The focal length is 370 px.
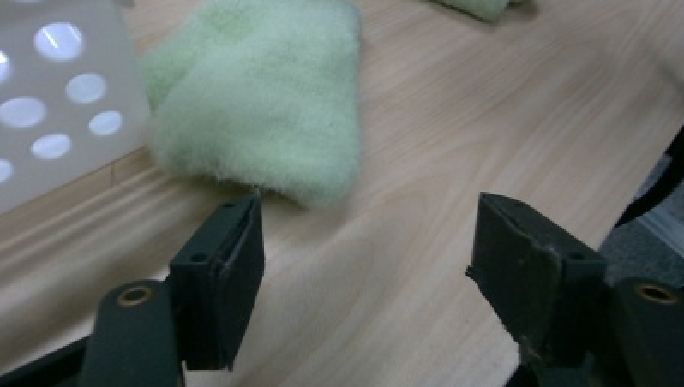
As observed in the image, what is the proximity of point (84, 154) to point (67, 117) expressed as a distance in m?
0.018

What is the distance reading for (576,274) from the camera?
0.210 ft

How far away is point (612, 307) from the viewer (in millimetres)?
61

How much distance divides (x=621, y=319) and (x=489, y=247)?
0.105 ft

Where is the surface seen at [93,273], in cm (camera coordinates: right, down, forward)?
(-7.4, 2.4, 11.0)

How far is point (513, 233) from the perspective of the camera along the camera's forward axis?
0.078 metres

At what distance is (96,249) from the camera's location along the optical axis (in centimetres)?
11.3

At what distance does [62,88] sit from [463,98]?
15.4cm

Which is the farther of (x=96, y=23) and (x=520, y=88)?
(x=520, y=88)

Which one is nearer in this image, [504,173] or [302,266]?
[302,266]

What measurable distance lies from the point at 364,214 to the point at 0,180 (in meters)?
0.108

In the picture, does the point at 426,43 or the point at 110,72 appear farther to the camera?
the point at 426,43

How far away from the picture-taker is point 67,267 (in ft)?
0.358

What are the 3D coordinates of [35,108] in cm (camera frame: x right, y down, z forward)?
(-7.5, -2.1, 9.0)

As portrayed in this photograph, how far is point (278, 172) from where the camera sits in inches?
4.32

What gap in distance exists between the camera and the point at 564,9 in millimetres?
230

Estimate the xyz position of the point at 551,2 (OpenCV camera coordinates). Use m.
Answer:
(0.131, -0.120, 0.231)

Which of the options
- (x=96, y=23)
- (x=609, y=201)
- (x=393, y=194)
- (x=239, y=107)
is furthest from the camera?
(x=609, y=201)

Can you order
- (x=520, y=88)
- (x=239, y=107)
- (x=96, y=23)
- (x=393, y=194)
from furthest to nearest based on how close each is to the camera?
(x=520, y=88) > (x=393, y=194) > (x=239, y=107) > (x=96, y=23)

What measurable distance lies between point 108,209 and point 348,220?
0.079 m

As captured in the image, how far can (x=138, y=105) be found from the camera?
0.112 m

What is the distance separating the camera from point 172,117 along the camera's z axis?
11.5 cm

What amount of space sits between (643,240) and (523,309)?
1098mm
